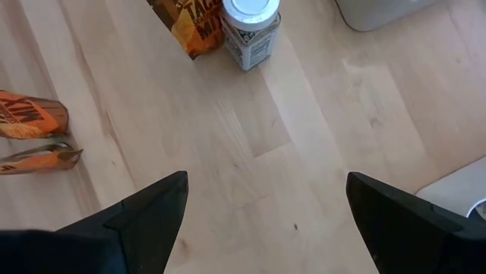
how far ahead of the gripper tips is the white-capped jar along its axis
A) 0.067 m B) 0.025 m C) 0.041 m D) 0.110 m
D
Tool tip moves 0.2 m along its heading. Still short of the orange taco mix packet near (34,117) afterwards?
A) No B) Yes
A
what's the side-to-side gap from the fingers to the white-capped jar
0.006 m left
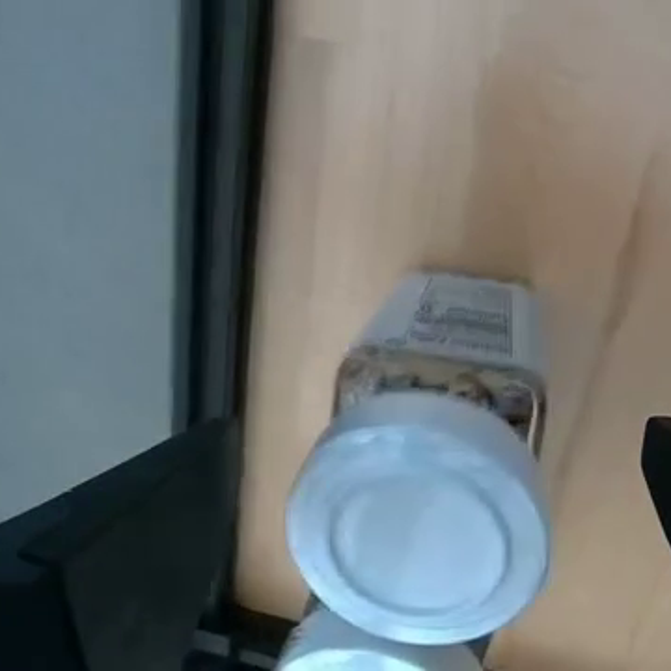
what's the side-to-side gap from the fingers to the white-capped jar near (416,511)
0.007 m left
